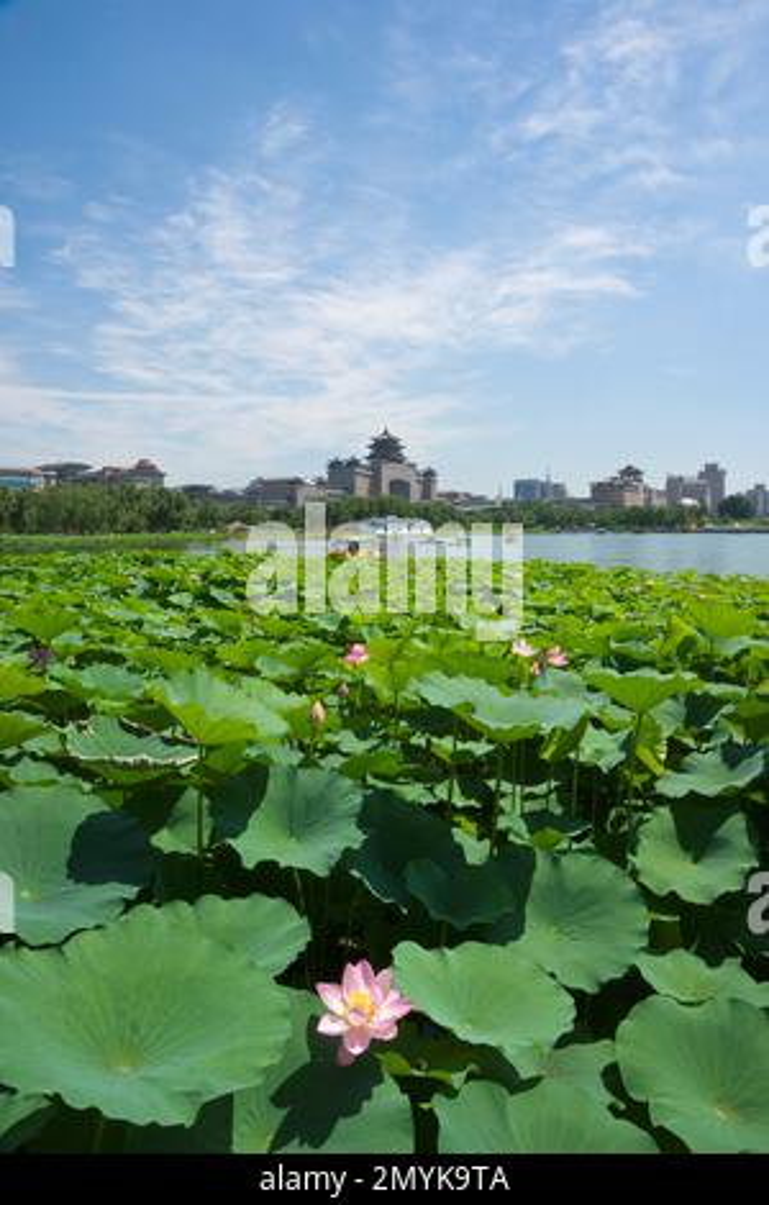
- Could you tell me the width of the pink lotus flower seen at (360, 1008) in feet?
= 0.7
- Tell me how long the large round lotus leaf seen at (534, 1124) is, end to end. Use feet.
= 1.4
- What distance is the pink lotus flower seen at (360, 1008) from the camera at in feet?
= 9.7
